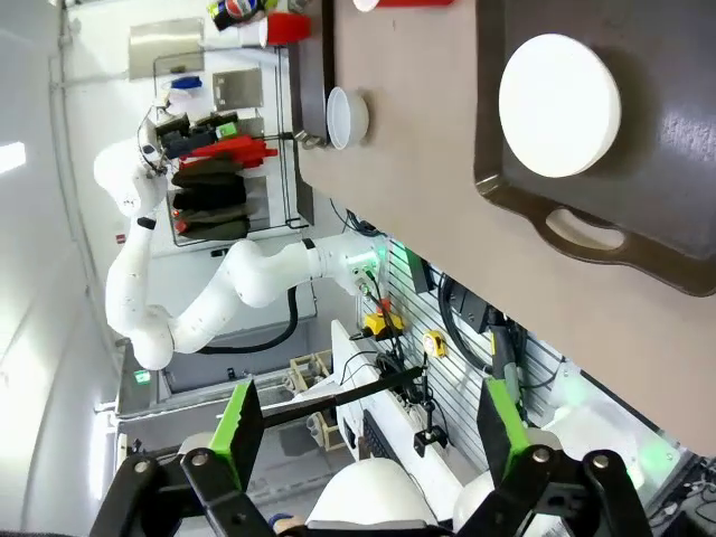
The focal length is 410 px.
From the lens, the surface at (34, 273) is about 2.26 m away.
In camera coordinates, the surface at (201, 102) has a depth of 3.33 m.
From the viewpoint of this photo, the surface at (660, 157) is 0.24 m away.
Of the surface at (389, 209) and the surface at (62, 162), the one sitting further away is the surface at (62, 162).
